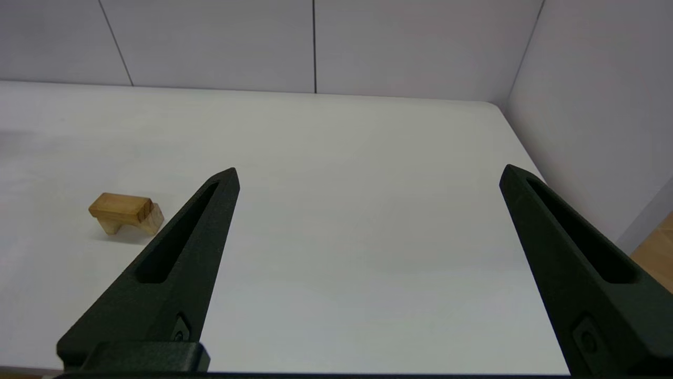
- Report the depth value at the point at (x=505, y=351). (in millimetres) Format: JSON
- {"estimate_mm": 296}
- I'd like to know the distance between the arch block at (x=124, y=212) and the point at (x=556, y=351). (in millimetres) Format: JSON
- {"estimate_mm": 442}
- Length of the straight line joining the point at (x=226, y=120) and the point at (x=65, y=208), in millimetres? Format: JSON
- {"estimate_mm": 279}
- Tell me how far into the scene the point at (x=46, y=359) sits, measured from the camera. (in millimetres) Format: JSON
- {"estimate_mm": 286}
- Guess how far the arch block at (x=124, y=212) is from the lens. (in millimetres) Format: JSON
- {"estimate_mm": 362}
